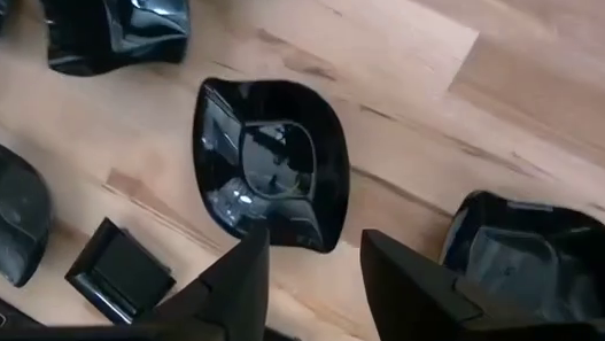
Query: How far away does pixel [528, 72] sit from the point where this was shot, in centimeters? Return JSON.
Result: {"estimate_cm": 19.0}
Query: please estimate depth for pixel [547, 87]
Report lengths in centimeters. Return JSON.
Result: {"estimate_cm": 19.0}
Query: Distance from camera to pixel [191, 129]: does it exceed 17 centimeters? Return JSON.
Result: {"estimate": true}
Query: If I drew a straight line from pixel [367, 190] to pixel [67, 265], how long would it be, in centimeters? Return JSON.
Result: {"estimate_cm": 22.4}
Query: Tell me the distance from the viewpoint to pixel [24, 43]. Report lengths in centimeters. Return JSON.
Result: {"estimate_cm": 23.4}
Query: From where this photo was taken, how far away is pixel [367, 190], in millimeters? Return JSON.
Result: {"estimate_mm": 214}
